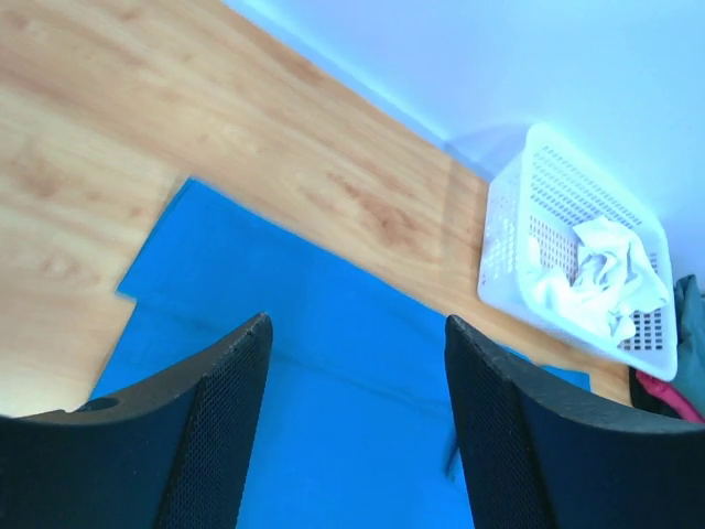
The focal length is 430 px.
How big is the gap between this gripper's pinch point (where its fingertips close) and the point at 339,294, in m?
0.307

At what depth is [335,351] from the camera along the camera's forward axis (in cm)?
43.6

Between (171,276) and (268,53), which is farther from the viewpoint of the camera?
(268,53)

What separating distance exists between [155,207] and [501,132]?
457 millimetres

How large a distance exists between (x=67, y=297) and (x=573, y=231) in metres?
0.700

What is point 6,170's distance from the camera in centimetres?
32.5

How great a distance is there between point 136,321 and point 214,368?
29.5 centimetres

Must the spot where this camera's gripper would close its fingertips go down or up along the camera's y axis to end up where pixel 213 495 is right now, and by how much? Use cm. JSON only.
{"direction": "down", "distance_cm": 2.7}

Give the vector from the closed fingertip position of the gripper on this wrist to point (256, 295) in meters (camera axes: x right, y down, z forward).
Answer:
(-0.097, 0.006, 0.257)

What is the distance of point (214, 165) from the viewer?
1.371 feet

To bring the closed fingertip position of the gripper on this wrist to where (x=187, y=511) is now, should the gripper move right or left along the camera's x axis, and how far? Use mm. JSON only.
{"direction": "left", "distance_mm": 30}

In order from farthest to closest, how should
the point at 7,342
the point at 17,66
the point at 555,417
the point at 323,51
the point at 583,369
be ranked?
the point at 583,369 → the point at 323,51 → the point at 17,66 → the point at 7,342 → the point at 555,417

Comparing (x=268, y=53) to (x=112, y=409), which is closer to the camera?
(x=112, y=409)

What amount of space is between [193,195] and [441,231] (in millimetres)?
312

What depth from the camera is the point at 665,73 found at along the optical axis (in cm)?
46.4

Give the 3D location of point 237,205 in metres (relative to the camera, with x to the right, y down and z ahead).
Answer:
(-0.119, -0.060, 0.418)

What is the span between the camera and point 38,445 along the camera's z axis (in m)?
0.045

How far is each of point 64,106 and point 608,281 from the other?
28.59 inches

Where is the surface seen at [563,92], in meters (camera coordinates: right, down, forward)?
(0.246, -0.212, 0.515)

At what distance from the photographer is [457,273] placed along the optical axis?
0.565m

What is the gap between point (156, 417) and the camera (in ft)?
0.216

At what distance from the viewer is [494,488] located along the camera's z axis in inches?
3.64

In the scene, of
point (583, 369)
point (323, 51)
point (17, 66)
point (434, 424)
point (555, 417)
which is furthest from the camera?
point (583, 369)

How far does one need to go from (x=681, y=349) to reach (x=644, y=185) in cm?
26.7

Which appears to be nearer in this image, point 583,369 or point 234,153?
point 234,153

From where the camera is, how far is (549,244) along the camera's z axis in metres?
0.683

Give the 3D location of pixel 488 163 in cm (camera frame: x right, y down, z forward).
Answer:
(19.6, -15.8, 65.3)
